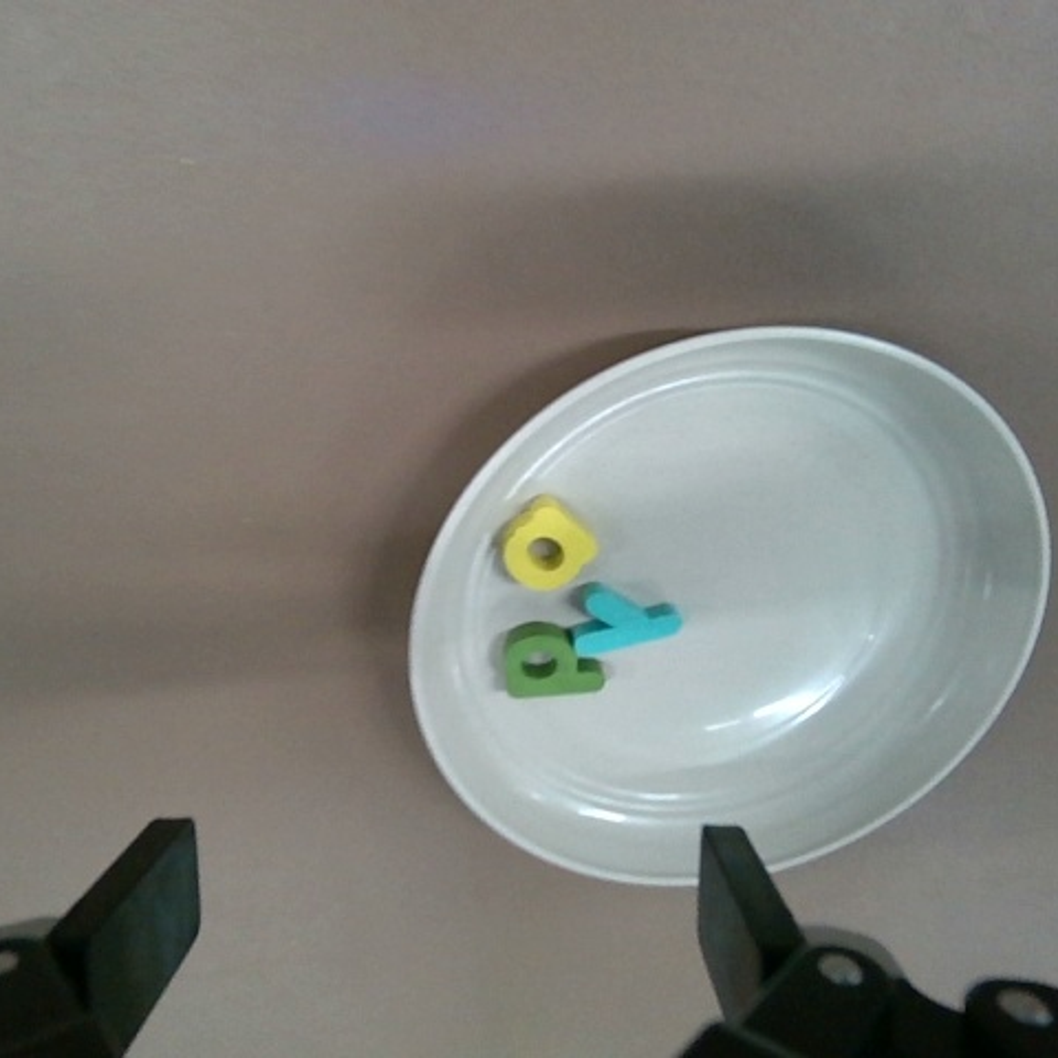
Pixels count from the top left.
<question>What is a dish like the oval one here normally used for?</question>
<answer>It is normally used for holding or serving food.</answer>
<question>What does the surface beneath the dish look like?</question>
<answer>It is a plain, flat, brownish-grey surface.</answer>
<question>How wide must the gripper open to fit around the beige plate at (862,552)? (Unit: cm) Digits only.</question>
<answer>19.6</answer>
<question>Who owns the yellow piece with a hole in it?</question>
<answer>The photo doesn't show who owns it, so I can't tell.</answer>
